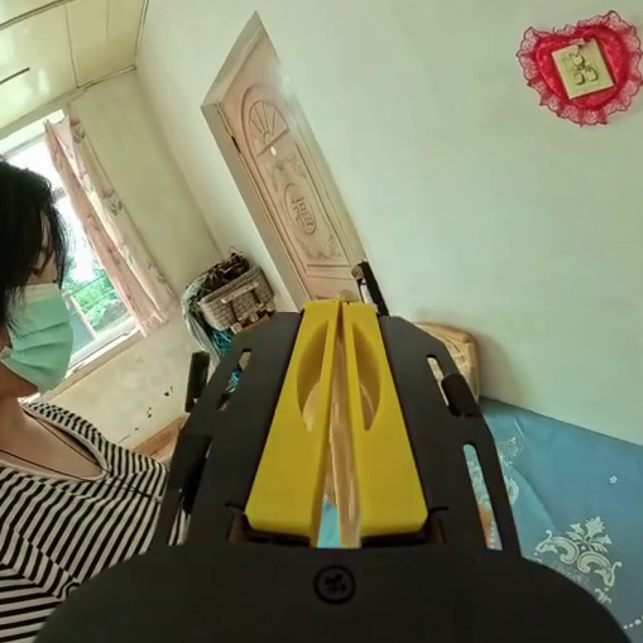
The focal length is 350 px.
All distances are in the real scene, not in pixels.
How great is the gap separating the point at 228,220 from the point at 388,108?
209.8 cm

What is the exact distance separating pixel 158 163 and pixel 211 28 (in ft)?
5.949

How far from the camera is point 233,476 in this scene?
6.6 cm

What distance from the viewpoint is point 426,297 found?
1485mm

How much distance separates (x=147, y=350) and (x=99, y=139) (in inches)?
86.04

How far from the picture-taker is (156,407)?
3345mm

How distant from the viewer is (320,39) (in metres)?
1.119

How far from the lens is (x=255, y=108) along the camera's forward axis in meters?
1.924

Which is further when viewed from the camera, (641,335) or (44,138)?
(44,138)

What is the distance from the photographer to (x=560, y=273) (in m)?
0.894

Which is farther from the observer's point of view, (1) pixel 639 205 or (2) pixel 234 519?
(1) pixel 639 205

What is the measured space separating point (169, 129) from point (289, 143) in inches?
75.28

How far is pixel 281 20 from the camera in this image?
1.203 m

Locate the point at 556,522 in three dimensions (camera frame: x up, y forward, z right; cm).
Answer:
(-64.4, 86.5, 74.1)

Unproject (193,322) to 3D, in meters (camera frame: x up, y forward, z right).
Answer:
(-0.012, 2.859, -1.072)

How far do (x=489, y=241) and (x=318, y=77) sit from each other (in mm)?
954

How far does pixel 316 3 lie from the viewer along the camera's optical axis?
100.7 cm

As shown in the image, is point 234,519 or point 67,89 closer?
point 234,519

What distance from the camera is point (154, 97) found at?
2901mm

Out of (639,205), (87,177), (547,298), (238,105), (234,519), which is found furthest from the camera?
(87,177)

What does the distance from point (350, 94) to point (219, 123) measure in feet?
4.992

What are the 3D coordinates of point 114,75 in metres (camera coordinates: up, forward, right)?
(2.587, 2.831, -2.231)

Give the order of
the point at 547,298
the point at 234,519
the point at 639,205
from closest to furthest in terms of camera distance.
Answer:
1. the point at 234,519
2. the point at 639,205
3. the point at 547,298
